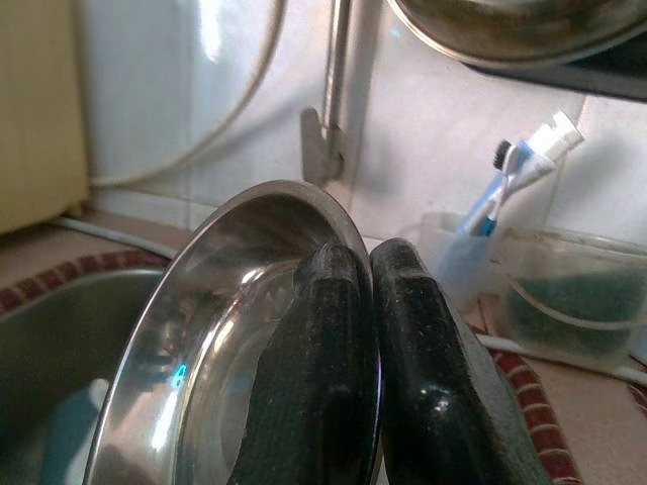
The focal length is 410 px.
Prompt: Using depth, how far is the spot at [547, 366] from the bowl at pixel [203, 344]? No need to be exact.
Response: They're about 0.27 m apart.

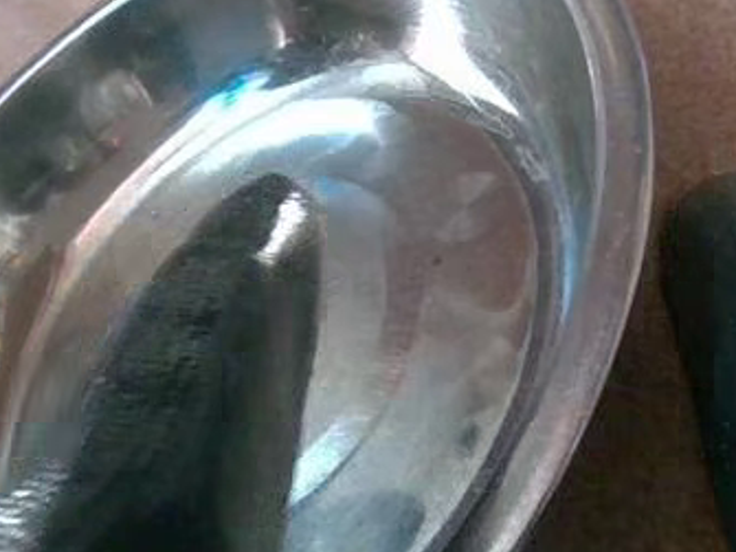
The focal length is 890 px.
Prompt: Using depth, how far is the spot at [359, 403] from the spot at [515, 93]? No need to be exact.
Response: They're about 0.05 m apart.

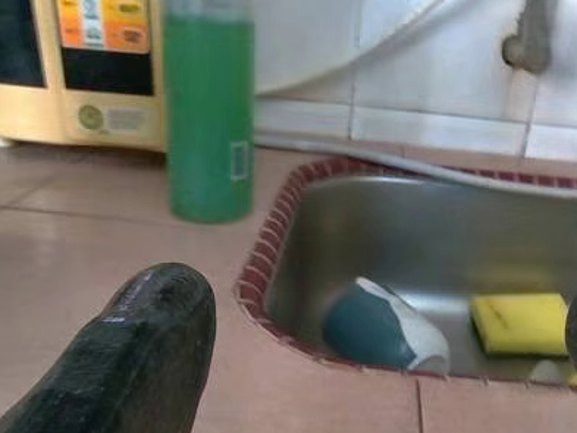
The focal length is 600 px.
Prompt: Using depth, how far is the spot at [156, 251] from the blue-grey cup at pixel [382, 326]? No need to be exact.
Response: They're about 0.19 m apart.

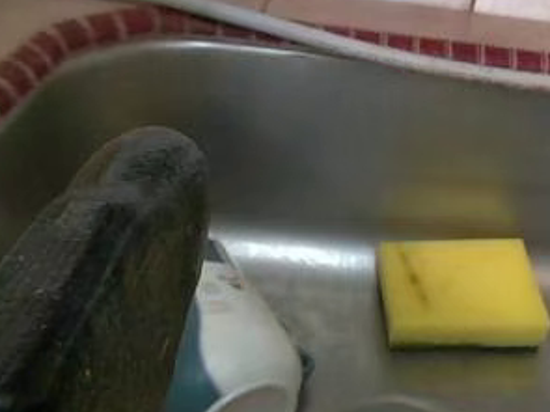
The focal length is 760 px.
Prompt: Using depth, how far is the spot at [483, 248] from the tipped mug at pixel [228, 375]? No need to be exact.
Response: They're about 0.20 m apart.

